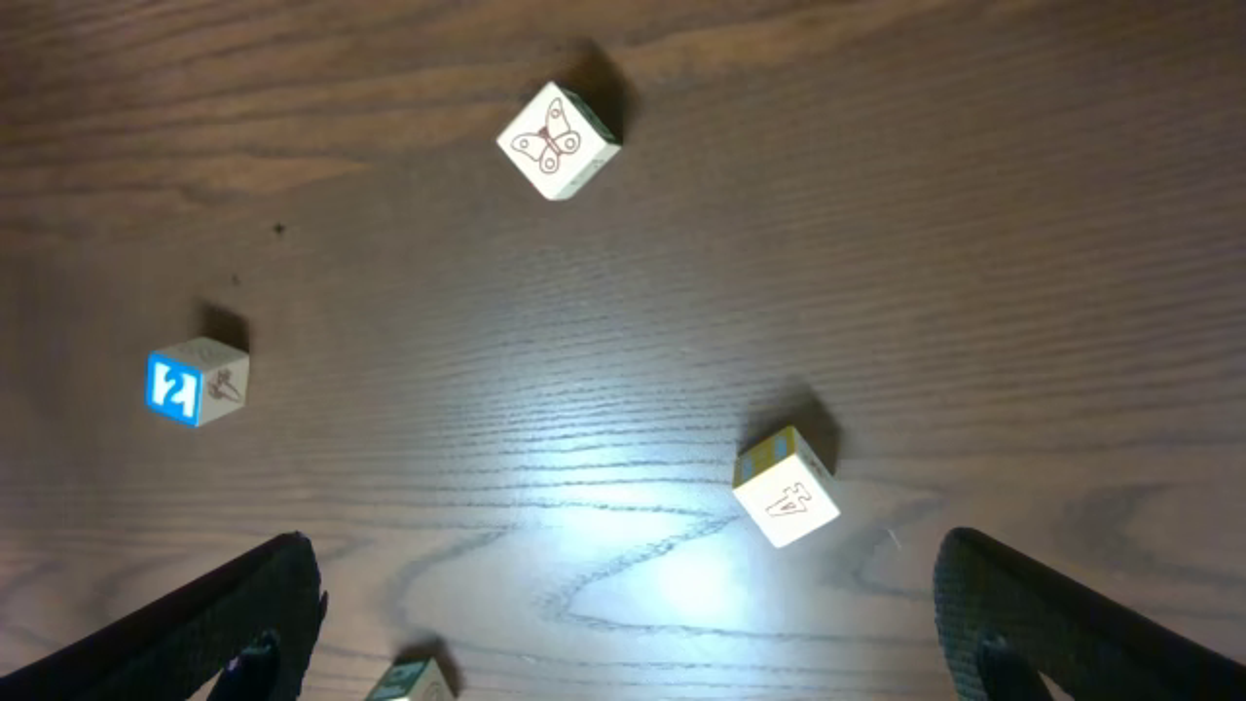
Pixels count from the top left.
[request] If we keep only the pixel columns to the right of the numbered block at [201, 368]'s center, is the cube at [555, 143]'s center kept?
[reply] yes
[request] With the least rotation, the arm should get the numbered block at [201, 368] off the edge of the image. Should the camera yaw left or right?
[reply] right
